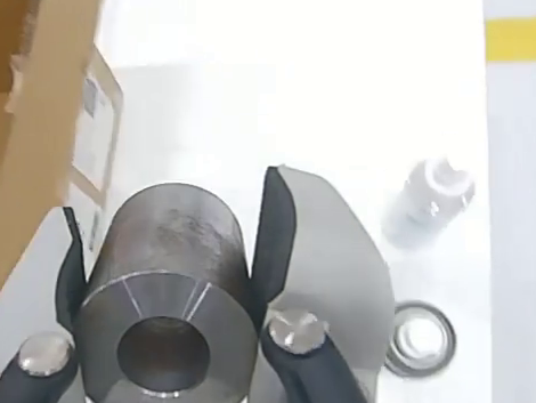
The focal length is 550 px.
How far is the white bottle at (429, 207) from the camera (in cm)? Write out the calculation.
Actual size: about 3.5 cm
Edge pixels: (400, 189), (451, 221)
Size in the image = sqrt((451 - 400)^2 + (221 - 189)^2) = 60 px
Distance = focal length * actual size / size in the image = 550 * 3.5 / 60 = 32.1 cm
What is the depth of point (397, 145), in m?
0.424
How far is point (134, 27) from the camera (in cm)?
50.9
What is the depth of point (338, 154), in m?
0.433
